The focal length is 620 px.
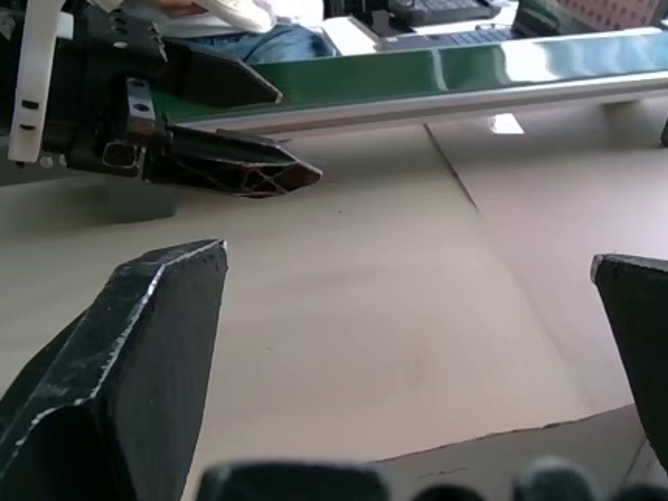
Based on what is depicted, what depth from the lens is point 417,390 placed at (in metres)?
0.32

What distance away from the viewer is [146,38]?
0.26 m

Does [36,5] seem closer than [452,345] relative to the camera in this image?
Yes

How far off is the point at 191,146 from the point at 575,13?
2.440ft

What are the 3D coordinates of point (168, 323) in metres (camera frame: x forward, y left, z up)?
(0.077, 0.020, -0.009)

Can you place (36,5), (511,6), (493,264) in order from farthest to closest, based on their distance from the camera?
(511,6) > (493,264) > (36,5)

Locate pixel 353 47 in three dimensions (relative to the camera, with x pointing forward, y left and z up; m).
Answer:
(0.980, -0.034, 0.327)

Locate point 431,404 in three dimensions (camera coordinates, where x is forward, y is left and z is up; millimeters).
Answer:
(317, -51, -79)

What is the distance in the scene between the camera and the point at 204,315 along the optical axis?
0.311ft

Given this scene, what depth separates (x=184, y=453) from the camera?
0.263ft

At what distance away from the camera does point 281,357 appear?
1.132ft

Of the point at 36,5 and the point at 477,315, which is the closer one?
the point at 36,5

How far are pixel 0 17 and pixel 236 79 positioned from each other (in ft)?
0.40

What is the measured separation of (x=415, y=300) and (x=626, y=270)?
0.28m

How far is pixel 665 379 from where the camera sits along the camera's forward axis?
0.08 meters

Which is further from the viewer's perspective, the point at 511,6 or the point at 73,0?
the point at 511,6

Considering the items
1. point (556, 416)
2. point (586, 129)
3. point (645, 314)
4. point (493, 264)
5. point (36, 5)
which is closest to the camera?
point (645, 314)

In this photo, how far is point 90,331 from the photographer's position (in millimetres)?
68

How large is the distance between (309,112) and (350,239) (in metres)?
0.09

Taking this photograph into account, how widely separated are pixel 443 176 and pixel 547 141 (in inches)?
4.22

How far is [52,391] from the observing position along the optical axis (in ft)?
0.20

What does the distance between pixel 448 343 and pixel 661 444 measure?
266 mm

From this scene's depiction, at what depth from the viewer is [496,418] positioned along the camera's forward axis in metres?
0.31
